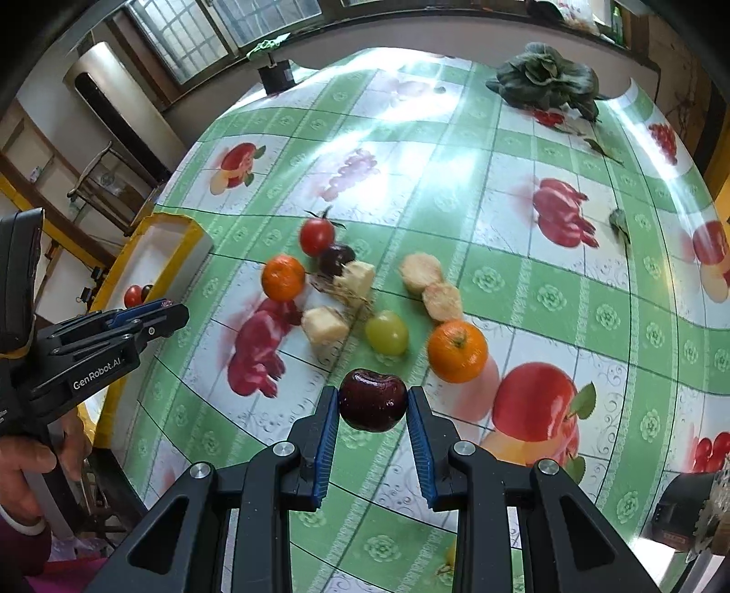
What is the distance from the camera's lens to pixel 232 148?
12.91 inches

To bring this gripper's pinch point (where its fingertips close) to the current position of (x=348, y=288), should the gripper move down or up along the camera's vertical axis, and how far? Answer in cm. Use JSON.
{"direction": "up", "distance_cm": 5.9}

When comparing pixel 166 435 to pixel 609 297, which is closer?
pixel 609 297

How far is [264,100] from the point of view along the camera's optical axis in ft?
1.118

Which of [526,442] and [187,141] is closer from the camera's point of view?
[526,442]

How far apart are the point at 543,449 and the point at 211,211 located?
437 millimetres

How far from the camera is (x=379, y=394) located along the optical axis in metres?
0.109

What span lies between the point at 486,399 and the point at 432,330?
0.058 meters

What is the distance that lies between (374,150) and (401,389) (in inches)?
11.14

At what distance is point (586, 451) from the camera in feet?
0.406

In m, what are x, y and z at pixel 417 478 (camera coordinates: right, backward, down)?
(0.030, -0.150, 0.093)

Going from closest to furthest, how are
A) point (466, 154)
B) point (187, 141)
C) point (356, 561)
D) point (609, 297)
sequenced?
point (356, 561) → point (609, 297) → point (466, 154) → point (187, 141)

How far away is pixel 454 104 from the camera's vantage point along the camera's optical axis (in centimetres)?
29.5

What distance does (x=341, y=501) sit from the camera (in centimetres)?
15.4

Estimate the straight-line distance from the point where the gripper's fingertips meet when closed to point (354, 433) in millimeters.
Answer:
54

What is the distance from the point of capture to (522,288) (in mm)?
178

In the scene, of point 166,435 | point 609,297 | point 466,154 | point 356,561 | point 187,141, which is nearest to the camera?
point 356,561

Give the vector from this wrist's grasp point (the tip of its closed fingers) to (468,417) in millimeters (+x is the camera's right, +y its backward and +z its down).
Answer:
(60, -28, 21)

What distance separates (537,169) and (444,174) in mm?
101

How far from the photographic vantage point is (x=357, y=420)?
0.111 m

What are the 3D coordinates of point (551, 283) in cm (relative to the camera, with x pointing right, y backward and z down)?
(13.5, -17.2, -3.0)

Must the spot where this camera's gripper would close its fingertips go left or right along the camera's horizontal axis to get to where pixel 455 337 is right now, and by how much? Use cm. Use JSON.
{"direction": "right", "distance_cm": 4.7}

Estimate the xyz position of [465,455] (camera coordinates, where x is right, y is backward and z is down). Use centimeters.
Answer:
(2.8, -7.2, 3.8)

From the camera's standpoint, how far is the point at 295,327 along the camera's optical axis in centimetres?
21.3

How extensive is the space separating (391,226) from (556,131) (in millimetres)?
275

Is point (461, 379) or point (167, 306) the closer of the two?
point (461, 379)

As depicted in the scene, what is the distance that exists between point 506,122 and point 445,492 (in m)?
0.391
